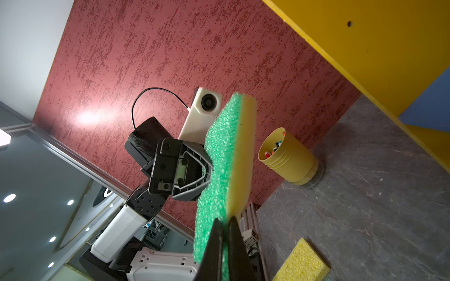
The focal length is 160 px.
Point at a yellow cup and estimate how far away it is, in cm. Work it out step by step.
Pixel: (293, 161)
Edge pixels: (279, 174), (304, 145)
Size in the image = sqrt((304 - 279)**2 + (174 - 145)**2) = 38 px
True size ~ 10.2 cm
Distance = focal length * true size / size in the image = 160 * 10.2 / 38 = 42.9 cm
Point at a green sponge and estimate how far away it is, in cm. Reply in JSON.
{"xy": [230, 136], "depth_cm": 10.7}
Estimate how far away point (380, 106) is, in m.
0.211
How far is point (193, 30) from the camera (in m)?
0.535
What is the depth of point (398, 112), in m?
0.207
